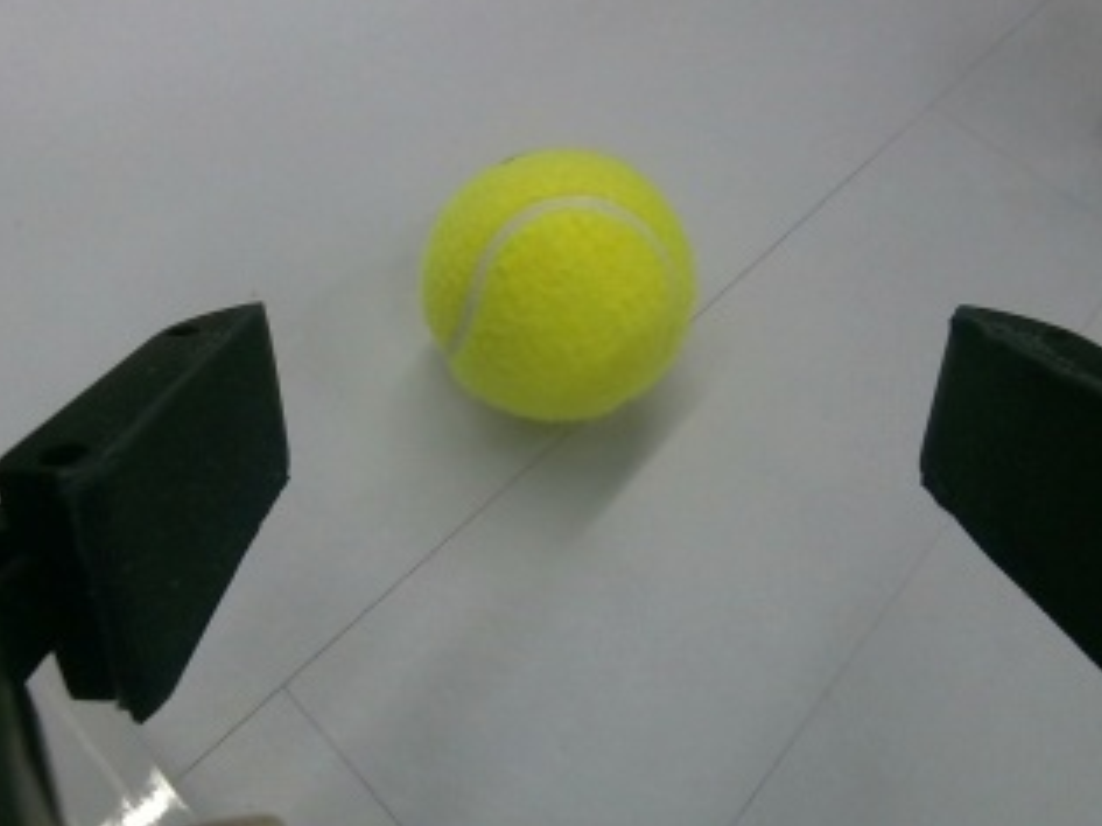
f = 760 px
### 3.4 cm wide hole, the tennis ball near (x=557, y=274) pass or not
No.

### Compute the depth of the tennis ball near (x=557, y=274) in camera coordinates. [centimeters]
15.8 cm.

